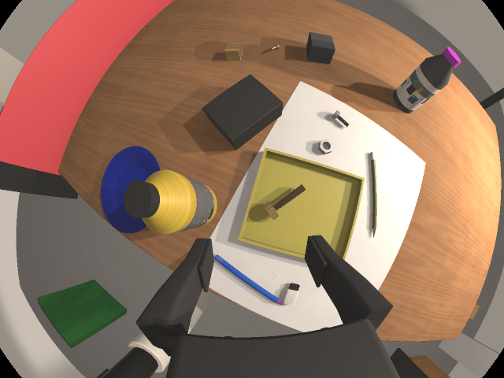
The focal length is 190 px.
The bolt at pixel [287, 198] left of the gripper? Answer in JSON.
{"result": false}
Which sits nearest the claw tips: the bottle at pixel [170, 202] or the tray at pixel [305, 212]? Answer in JSON.
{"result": "bottle"}
Tell the distance of the fingers tips to the pen at pixel [374, 193]. Measure in inches. Answer in JSON.
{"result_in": 8.2}
Looking at the fingertips, which is closer: the pen at pixel [247, 280] or the nut at pixel [327, 144]? Answer in JSON.
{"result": "pen"}
How do I get my jaws over to the plug at pixel [290, 294]? Need all three directions. Measure in inches. Answer in JSON. Count right and down and forward as positive.
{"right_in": 2.0, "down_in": 4.9, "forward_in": 2.3}
What's the forward offset of the box at pixel [243, 110] from the fingertips along the tool axis? Measure in inches. Answer in JSON.
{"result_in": 5.4}
Tell me how far into the scene the bolt at pixel [287, 198] sits, measured from the camera. Measure in inches. Answer in JSON.
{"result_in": 9.2}
Hey, is the hand aimed at the box at pixel [243, 110] to within about 2 inches? Answer in JSON.
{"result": false}
